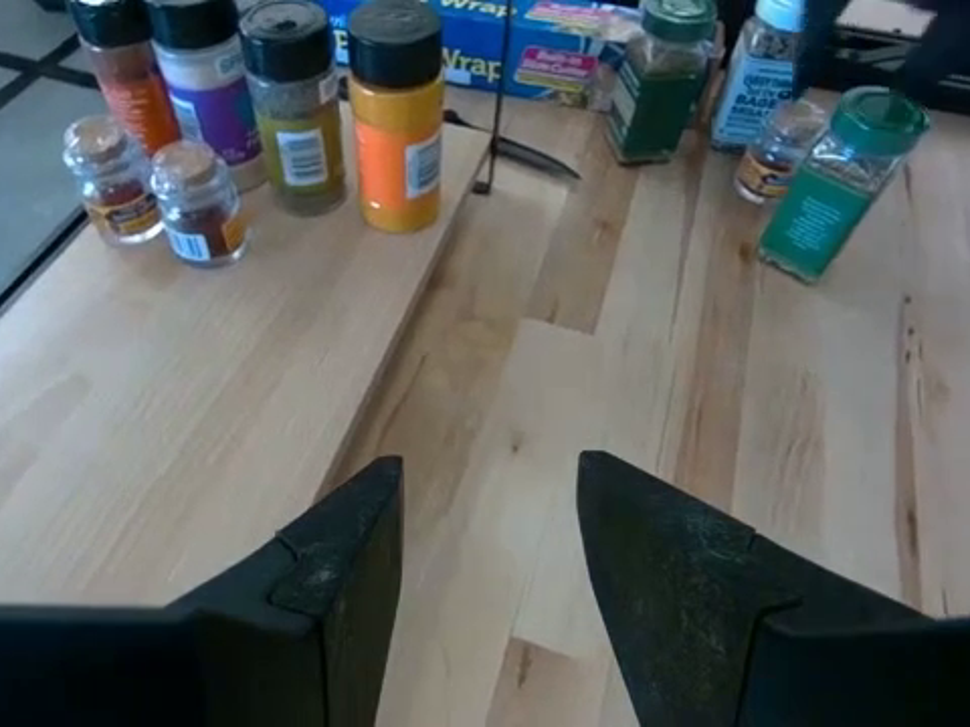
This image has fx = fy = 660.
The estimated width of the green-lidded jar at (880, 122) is 4 cm.
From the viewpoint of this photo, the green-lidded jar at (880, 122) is 34 cm away.
